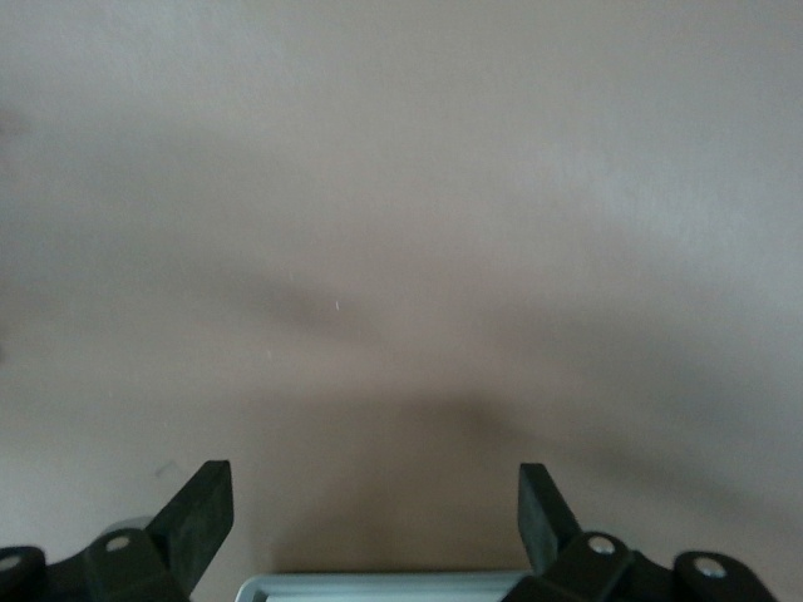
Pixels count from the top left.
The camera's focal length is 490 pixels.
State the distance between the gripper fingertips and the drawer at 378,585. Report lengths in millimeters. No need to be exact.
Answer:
The gap is 251 mm.
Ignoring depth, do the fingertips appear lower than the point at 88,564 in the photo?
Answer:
No.
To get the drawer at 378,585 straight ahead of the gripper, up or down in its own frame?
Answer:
Go down.
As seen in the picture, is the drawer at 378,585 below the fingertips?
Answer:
Yes.
